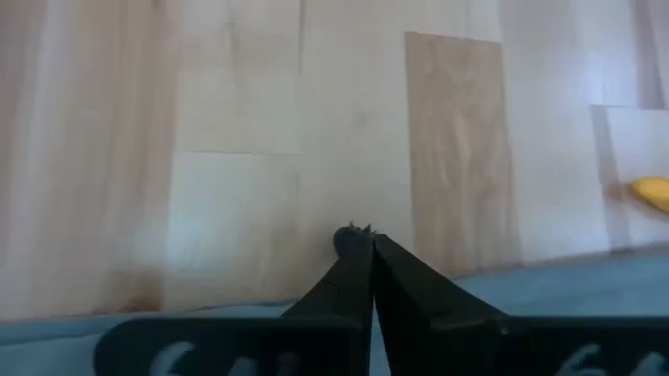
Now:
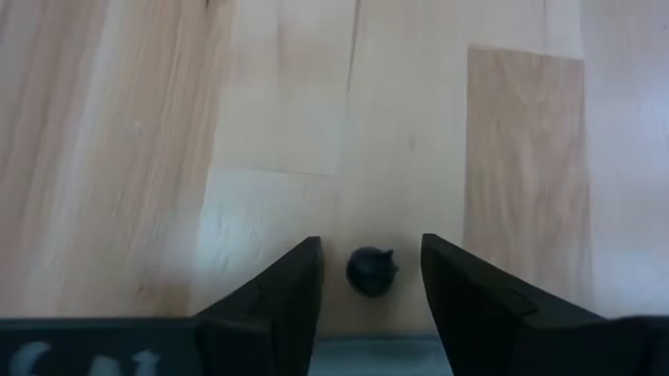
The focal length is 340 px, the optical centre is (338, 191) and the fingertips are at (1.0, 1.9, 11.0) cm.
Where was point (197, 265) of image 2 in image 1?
[170, 253]
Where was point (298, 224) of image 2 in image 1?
[265, 203]
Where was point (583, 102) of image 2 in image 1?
[503, 79]
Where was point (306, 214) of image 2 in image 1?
[272, 193]
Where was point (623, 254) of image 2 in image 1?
[540, 207]
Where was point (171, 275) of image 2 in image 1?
[145, 264]
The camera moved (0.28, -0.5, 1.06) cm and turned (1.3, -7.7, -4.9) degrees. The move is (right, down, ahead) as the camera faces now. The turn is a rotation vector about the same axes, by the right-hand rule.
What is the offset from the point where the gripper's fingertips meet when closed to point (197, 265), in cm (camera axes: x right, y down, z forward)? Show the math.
Match in image 1: (170, 253)
Lens distortion: small
Without the rotation = (170, 253) rotated by (-1.3, 7.7, 4.9) degrees = (218, 245)
Parallax in x = 218 - 197 = 21 px
Pixels from centre = 218 - 338 = -120 px
Depth = (focal length × move right - pixels from centre × move ahead) / parallax = (340 × 0.28 - (-120) × 1.06) / 21 = (95.2 - (-127.2)) / 21 = 222.4 / 21 = 10.6 cm
Right of the camera = (x - centre x) × depth / focal length = (197 - 338) × 10.6 / 340 = -4.4 cm
Down from the camera = (y - centre y) × depth / focal length = (265 - 191) × 10.6 / 340 = 2.3 cm
From the fingertips = (right, down, depth) - fingertips = (-4.4, 2.3, 10.6) - (1.0, 1.9, 11.0) = (-5.4, 0.4, -0.4) cm
If I closed now, would that point be between the fingertips? no
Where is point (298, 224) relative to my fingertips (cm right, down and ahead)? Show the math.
Match in image 1: (265, 203)
Lens distortion: small
Without the rotation = (265, 203) rotated by (-1.3, 7.7, 4.9) degrees = (311, 206)
Parallax in y = 206 - 224 = -18 px
Pixels from centre = 206 - 191 = 15 px
Depth = (focal length × move down - pixels from centre × move ahead) / parallax = (340 × (-0.5) - 15 × 1.06) / (-18) = (-170 - 15.9) / (-18) = -185.9 / (-18) = 10.3 cm
Right of the camera = (x - centre x) × depth / focal length = (298 - 338) × 10.3 / 340 = -1.2 cm
Down from the camera = (y - centre y) × depth / focal length = (224 - 191) × 10.3 / 340 = 1.0 cm
From the fingertips = (right, down, depth) - fingertips = (-1.2, 1.0, 10.3) - (1.0, 1.9, 11.0) = (-2.2, -0.9, -0.7) cm
If I closed now, would that point be between the fingertips? maybe
